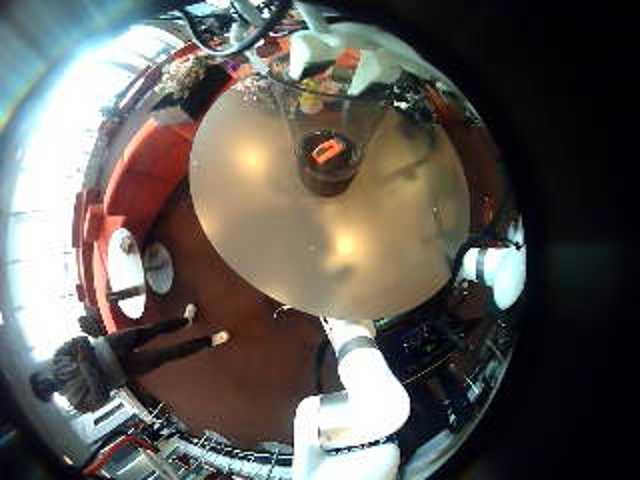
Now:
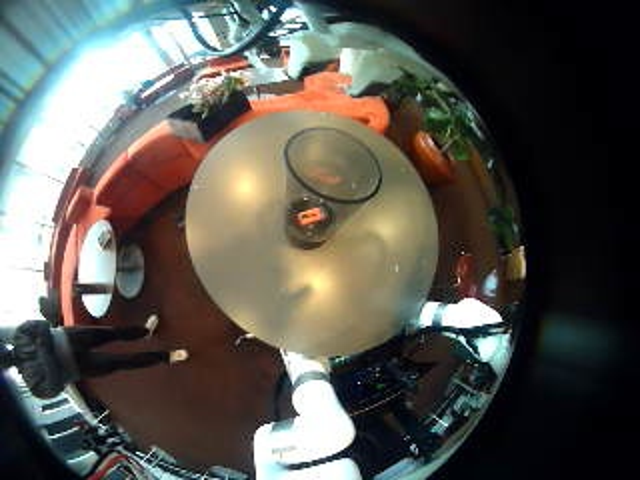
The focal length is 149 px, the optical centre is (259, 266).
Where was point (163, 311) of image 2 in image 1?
[198, 298]
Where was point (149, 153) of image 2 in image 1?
[144, 151]
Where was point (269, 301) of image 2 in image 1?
[299, 264]
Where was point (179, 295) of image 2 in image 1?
[210, 279]
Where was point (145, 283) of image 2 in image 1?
[175, 276]
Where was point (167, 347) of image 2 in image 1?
[208, 331]
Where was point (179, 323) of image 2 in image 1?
[215, 306]
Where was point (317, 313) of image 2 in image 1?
[355, 270]
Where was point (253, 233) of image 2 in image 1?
[266, 192]
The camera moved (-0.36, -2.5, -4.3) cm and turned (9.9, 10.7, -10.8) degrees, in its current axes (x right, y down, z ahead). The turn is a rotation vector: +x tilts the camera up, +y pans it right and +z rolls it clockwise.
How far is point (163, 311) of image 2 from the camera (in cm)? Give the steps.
Match in image 1: (198, 298)
Lens distortion: too large to triangulate
Depth by eye ~ 127.8 cm
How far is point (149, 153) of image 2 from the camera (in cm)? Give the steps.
Match in image 1: (144, 151)
Lens distortion: too large to triangulate
Depth by eye ~ 76.2 cm
